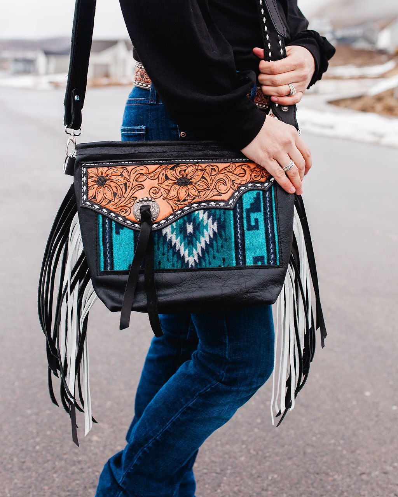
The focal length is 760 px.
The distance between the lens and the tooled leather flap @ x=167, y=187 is 41.1 inches.
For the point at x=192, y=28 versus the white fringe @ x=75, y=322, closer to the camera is the point at x=192, y=28.
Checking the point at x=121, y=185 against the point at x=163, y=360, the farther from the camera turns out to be the point at x=163, y=360.
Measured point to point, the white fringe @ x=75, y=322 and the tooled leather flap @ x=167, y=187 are 10.0 inches apart.
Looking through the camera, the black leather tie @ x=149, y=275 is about 40.0 inches away.
